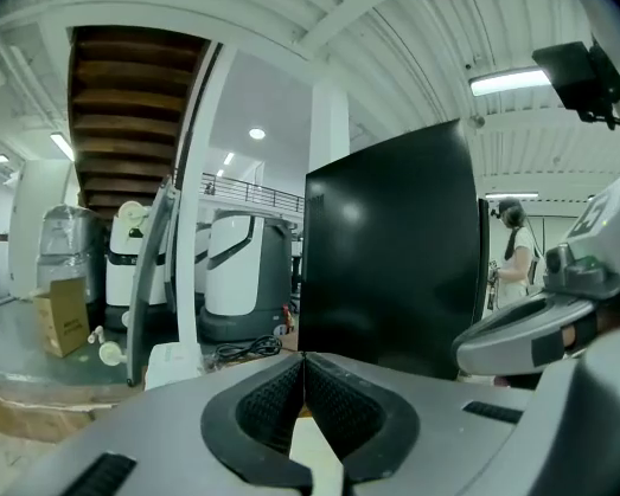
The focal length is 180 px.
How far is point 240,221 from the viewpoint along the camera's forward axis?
1492 millimetres

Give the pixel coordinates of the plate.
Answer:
(315, 453)

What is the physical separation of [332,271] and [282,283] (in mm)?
1309

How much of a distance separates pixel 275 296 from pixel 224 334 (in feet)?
1.889

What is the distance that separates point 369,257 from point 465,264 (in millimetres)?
184

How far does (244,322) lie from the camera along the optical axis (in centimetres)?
142.8

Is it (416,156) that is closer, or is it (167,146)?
(416,156)

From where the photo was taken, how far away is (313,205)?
0.495m

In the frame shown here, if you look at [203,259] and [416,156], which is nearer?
[416,156]

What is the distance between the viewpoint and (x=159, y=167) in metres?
2.160

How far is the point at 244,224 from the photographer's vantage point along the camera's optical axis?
1.503m

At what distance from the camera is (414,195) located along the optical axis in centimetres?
32.3

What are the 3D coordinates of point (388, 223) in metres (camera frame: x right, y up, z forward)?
(0.160, 0.053, 0.355)

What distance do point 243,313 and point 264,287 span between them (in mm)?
298

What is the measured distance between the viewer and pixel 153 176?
217.6cm

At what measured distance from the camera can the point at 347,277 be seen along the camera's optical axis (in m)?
0.403

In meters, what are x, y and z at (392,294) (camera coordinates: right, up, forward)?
(0.165, -0.089, 0.331)

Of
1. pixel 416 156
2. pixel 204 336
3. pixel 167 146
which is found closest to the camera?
pixel 416 156
